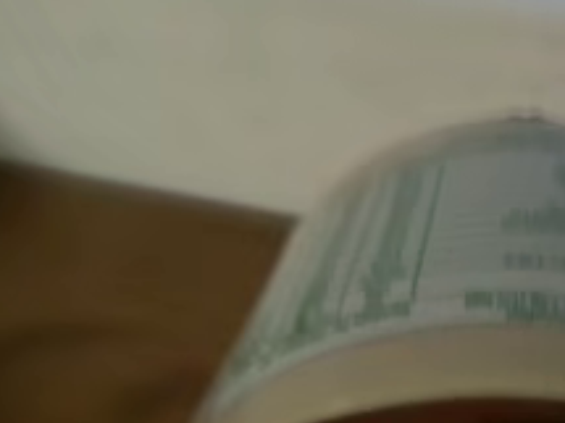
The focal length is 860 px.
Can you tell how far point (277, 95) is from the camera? approx. 30.6cm
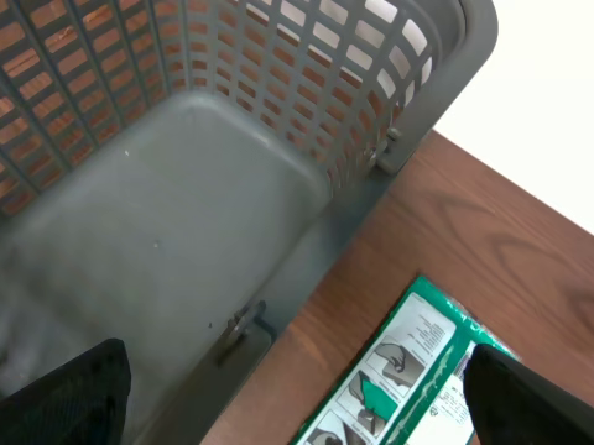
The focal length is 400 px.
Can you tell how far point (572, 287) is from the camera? approx. 49.2cm
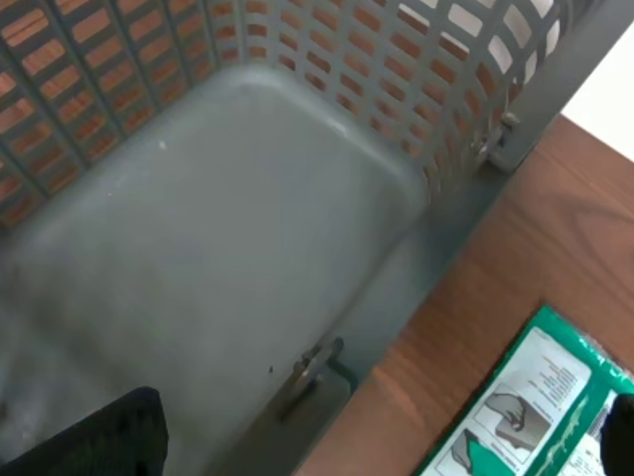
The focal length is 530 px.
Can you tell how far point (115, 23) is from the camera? approx. 37.6cm
